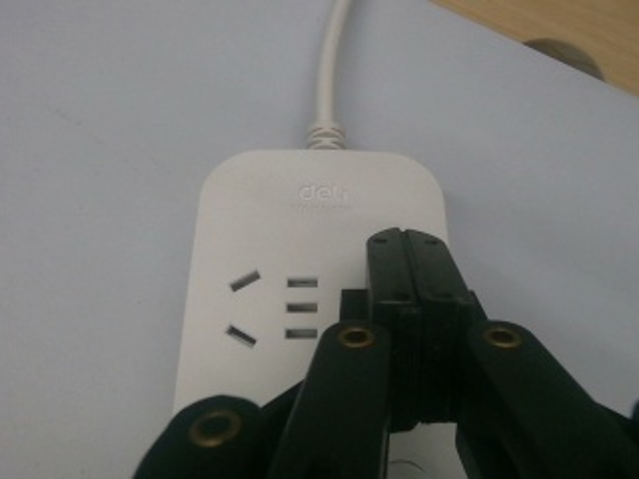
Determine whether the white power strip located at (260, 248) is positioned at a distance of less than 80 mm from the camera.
no
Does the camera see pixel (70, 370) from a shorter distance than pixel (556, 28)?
yes
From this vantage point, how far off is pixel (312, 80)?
Its depth is about 176 mm.
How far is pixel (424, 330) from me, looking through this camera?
74 mm or so.
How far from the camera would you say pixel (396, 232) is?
Close to 114 mm.
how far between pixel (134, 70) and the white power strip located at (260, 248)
Straight line: 109 mm.
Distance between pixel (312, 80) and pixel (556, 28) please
It comes to 138 mm.
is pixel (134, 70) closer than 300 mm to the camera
yes
